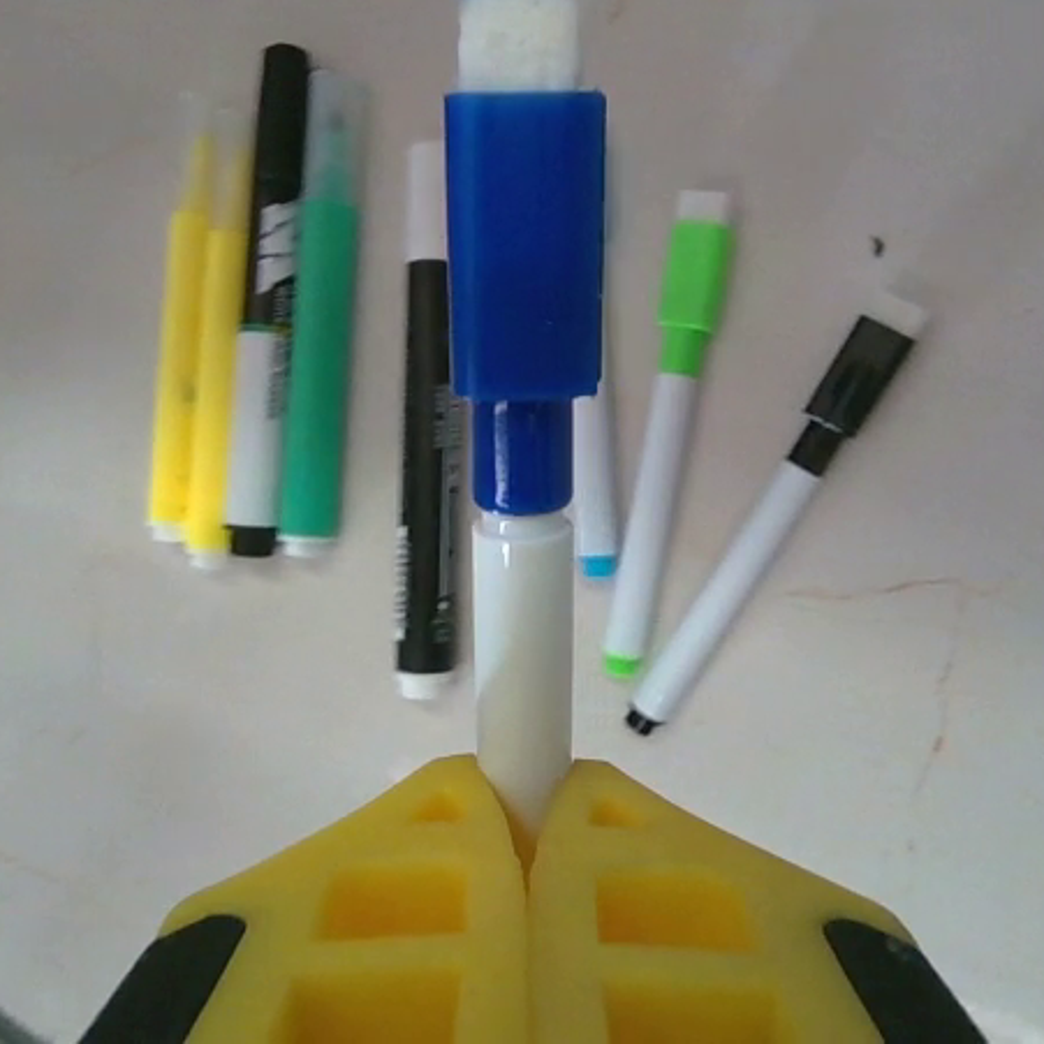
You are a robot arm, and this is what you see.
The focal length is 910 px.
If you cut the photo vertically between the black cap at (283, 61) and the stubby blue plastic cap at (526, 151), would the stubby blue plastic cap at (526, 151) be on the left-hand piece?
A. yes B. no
B
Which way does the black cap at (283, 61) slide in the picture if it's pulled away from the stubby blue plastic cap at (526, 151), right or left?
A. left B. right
A
